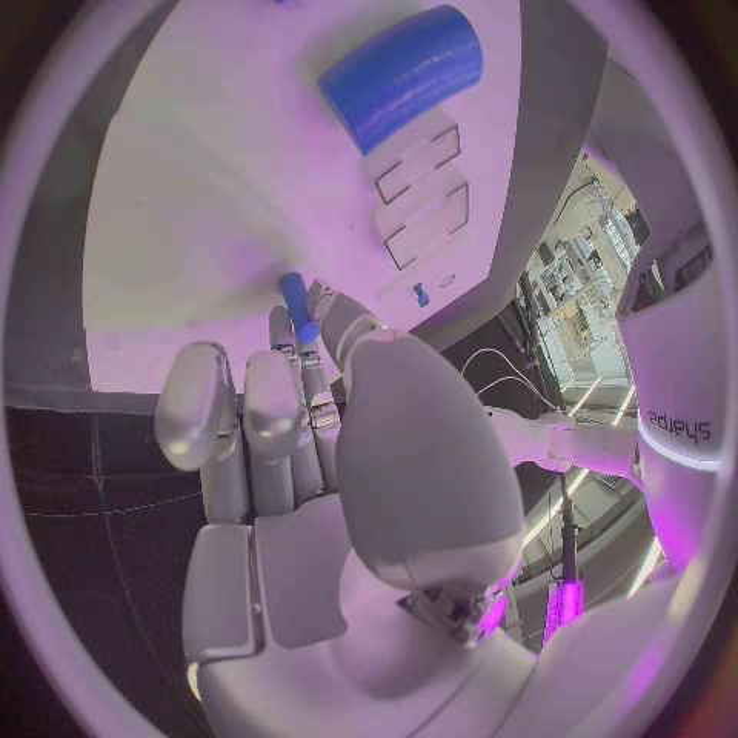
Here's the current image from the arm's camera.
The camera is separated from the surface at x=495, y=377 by 0.650 meters.
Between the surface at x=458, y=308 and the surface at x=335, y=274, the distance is 0.304 meters.
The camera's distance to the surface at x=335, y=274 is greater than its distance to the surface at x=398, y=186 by 0.062 meters.
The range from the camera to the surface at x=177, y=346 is 0.136 meters.
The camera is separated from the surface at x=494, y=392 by 0.641 meters.
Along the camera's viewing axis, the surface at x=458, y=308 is 0.378 meters out.
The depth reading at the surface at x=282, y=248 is 0.122 meters.
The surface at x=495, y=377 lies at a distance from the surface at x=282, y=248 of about 0.754 meters.
